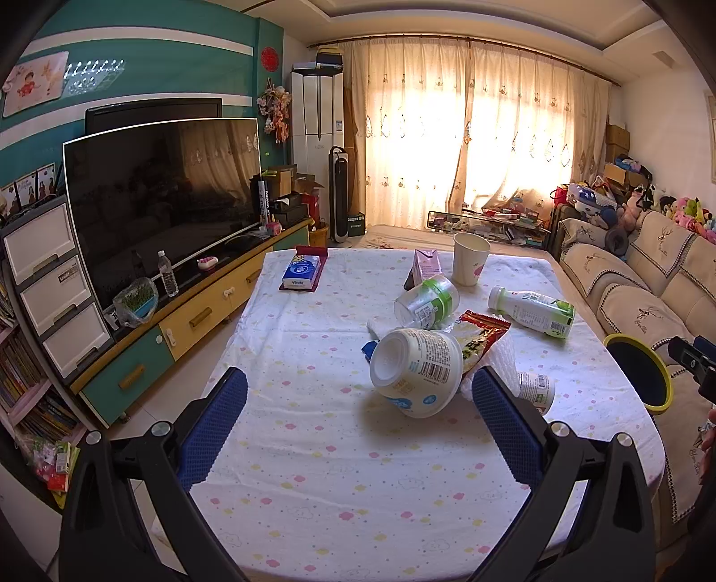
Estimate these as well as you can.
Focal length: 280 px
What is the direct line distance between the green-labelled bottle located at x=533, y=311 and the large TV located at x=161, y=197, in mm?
That's roughly 1633 mm.

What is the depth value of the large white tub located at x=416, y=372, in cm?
The large white tub located at x=416, y=372 sits about 21.9 cm away.

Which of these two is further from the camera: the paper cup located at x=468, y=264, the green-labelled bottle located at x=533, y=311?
The paper cup, it's more distant.

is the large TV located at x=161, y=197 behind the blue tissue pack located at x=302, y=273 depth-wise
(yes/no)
Yes

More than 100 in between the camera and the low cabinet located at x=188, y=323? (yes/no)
No

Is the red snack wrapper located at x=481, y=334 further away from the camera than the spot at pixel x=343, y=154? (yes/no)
No

